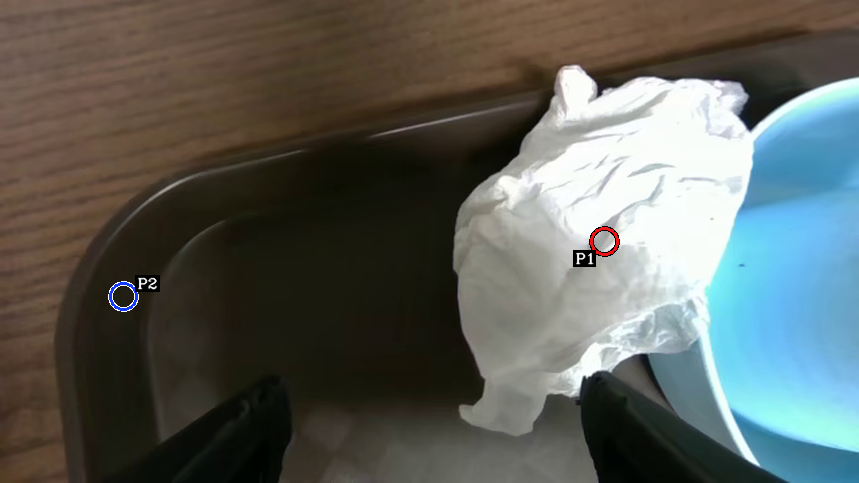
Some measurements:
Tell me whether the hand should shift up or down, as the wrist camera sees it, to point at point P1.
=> Up.
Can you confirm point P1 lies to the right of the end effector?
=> Yes.
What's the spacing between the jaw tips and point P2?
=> Roughly 9.9 centimeters.
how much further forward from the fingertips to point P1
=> Roughly 1.6 centimeters.
